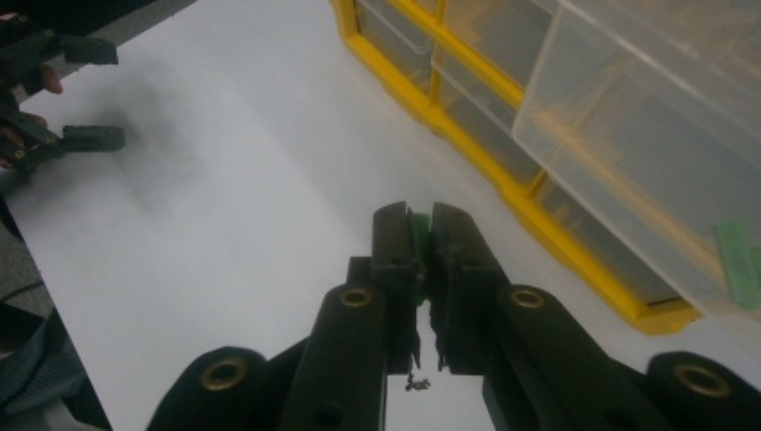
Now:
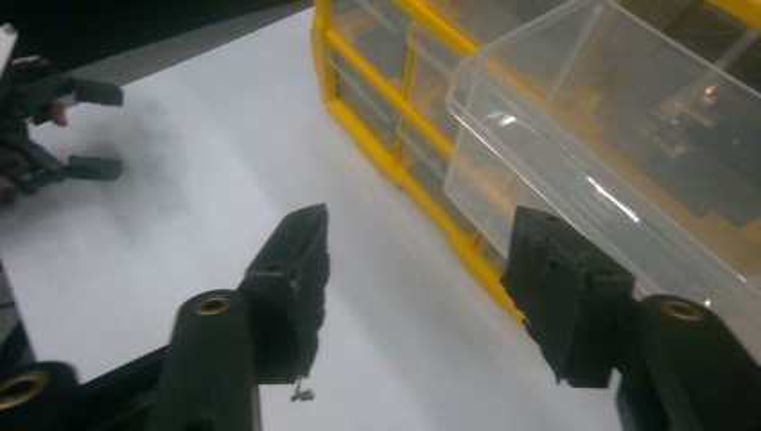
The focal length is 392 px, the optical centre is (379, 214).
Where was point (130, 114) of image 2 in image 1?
[133, 74]
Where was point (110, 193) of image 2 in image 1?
[123, 163]
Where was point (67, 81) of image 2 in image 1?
[51, 40]
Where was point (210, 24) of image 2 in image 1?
out of view
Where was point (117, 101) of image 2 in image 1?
[112, 59]
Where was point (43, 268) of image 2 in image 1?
[68, 249]
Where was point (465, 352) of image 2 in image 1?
hidden
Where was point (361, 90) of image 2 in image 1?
[385, 18]
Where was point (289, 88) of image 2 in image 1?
[302, 27]
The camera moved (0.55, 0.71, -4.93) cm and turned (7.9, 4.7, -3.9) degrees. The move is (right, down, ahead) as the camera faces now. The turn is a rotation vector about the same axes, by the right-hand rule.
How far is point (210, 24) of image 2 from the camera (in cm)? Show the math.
Match in image 1: out of view, so can't triangulate
Estimated depth ≈ 138.3 cm
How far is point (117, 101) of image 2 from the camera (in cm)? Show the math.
Match in image 1: (112, 59)
Lens distortion: small
Without the rotation = (112, 59) rotated by (-7.9, -4.7, 3.9) degrees = (86, 93)
Shift in x = 86 - 117 = -31 px
Pixels from centre = 86 - 379 = -293 px
Depth = (focal length · move right - pixels from centre · move ahead) / shift = (392 · 0.55 - (-293) · (-4.93)) / (-31) = (215.6 - 1444.49) / (-31) = -1228.89 / (-31) = 39.6 cm
